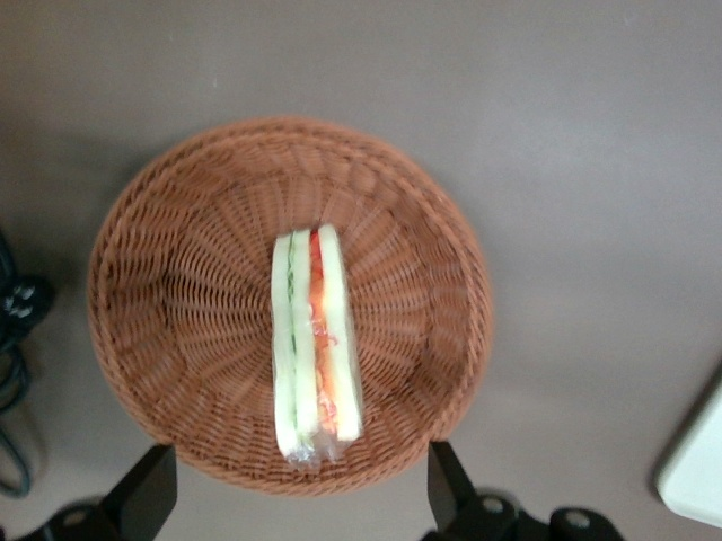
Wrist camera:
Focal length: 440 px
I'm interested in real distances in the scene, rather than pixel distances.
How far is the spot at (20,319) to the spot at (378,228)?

29 cm.

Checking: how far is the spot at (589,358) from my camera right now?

38 cm.

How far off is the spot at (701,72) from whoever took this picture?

31 cm.

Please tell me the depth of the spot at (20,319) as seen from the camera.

34 cm.

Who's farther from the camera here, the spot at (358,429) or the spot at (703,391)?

The spot at (703,391).

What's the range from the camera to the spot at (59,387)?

39 cm.

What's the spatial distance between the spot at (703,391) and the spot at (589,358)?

11 cm.

